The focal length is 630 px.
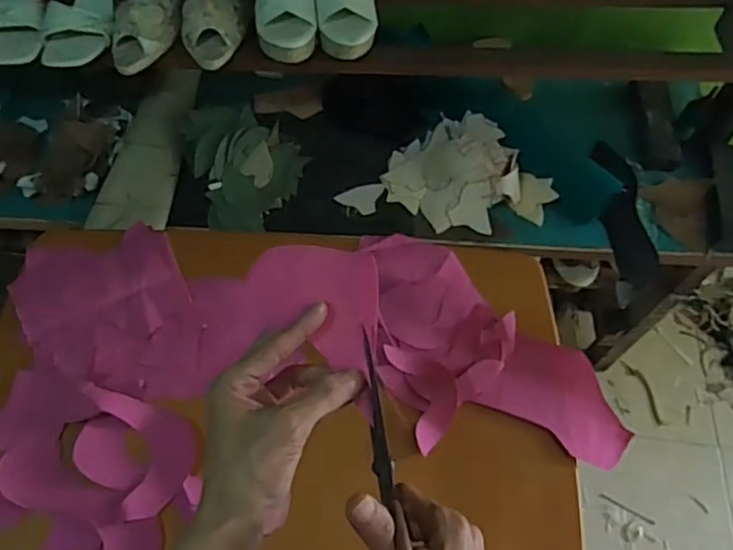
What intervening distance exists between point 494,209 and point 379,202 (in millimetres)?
185

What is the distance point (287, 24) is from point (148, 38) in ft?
0.632

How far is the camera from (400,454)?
2.392 feet

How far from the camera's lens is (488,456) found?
767 mm

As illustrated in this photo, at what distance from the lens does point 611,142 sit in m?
1.174

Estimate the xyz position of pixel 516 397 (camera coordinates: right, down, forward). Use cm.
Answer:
(18.2, 15.1, 80.2)

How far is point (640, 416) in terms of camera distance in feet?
5.070

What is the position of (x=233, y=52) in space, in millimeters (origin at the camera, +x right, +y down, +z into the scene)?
(-187, -310, 849)

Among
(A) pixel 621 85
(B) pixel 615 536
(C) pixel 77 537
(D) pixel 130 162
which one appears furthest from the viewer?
(B) pixel 615 536

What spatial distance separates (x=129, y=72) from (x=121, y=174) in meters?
0.215

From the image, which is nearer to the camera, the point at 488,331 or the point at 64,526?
the point at 64,526

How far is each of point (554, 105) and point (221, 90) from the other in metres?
0.626

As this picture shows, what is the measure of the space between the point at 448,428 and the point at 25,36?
0.785m

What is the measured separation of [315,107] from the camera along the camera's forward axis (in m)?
1.144

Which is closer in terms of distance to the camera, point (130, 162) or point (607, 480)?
point (130, 162)

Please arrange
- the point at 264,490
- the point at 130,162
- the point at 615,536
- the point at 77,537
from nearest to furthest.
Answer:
1. the point at 264,490
2. the point at 77,537
3. the point at 130,162
4. the point at 615,536

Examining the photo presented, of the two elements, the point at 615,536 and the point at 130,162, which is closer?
the point at 130,162

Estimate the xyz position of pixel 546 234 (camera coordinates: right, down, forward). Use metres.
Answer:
(0.292, -0.067, 1.072)

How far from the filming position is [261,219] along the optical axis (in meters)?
1.004

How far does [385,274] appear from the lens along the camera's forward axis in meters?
0.865

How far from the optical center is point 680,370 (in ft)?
5.171

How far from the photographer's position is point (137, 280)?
82.8 cm

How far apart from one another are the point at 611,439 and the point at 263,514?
547 mm
